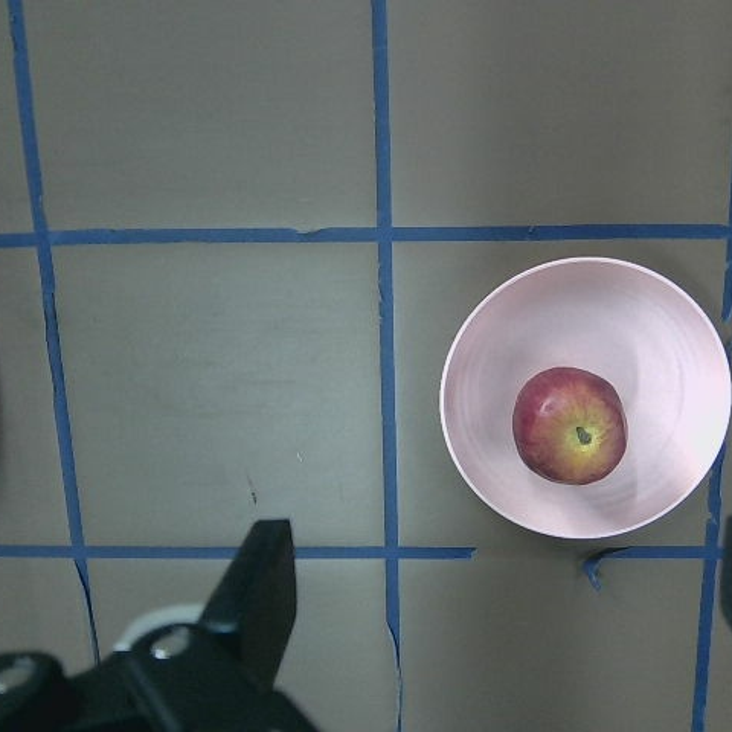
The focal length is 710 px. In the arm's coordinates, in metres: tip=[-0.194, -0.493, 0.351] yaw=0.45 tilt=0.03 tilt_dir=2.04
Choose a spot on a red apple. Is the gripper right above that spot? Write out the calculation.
Red apple: pixel (568, 426)
Where the gripper would land: (483, 335)
Offset right in the picture ≈ 0.051 m
Offset up in the picture ≈ -0.049 m
Picture right, in the arm's axes = (cos(yaw), sin(yaw)) = (cos(0.45), sin(0.45)) = (0.900, 0.435)
Picture up, in the arm's axes = (-sin(yaw), cos(yaw)) = (-0.435, 0.900)
Move = offset right · picture right + offset up · picture up = 0.051 · (0.900, 0.435) + (-0.049) · (-0.435, 0.900) = (0.067, -0.022) m
Target = tip + move = (-0.194, -0.493) + (0.067, -0.022) = (-0.127, -0.515) m
Distance to move = √(0.067² + (-0.022)²) = 0.071 m
Lined up (within 0.02 m)? 0.071 ≥ 0.02, so no
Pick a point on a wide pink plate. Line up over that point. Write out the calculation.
Wide pink plate: pixel (656, 327)
Where the gripper would land: (483, 335)
Offset right in the picture ≈ 0.118 m
Offset up in the picture ≈ 0.004 m
Picture right, in the arm's axes = (cos(yaw), sin(yaw)) = (cos(0.45), sin(0.45)) = (0.900, 0.435)
Picture up, in the arm's axes = (-sin(yaw), cos(yaw)) = (-0.435, 0.900)
Move = offset right · picture right + offset up · picture up = 0.118 · (0.900, 0.435) + 0.004 · (-0.435, 0.900) = (0.104, 0.055) m
Target = tip + move = (-0.194, -0.493) + (0.104, 0.055) = (-0.090, -0.438) m
Distance to move = √(0.104² + 0.055²) = 0.118 m
Lined up before moving (within 0.02 m)? 0.118 ≥ 0.02, so no
